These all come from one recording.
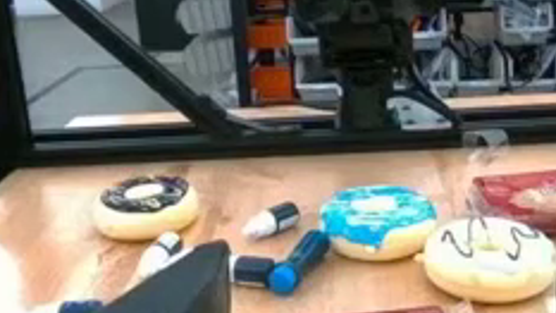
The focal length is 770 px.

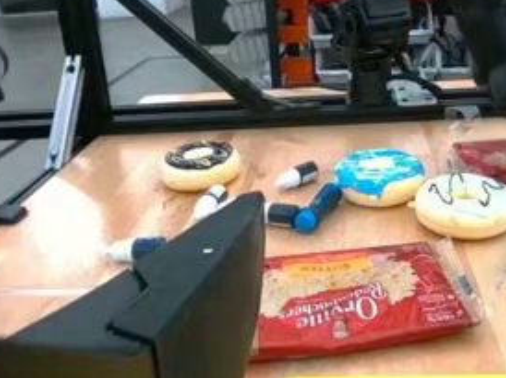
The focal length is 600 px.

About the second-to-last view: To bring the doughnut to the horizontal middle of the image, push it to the left.
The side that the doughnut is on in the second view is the right.
